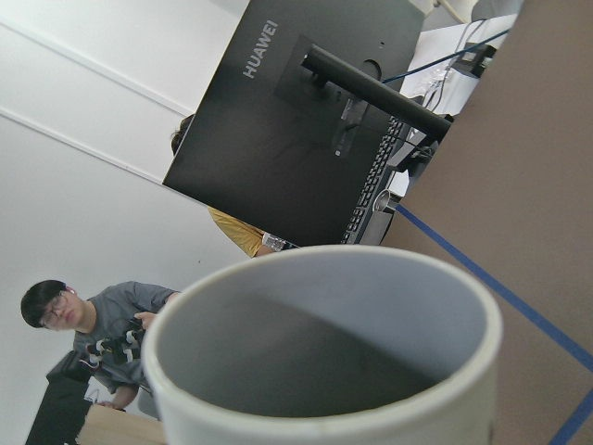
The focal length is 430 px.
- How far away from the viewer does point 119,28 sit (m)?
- Approximately 2.22 metres
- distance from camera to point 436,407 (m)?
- Approximately 0.08 metres
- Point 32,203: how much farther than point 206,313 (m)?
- Approximately 2.26 metres
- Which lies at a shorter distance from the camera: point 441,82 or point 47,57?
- Point 441,82
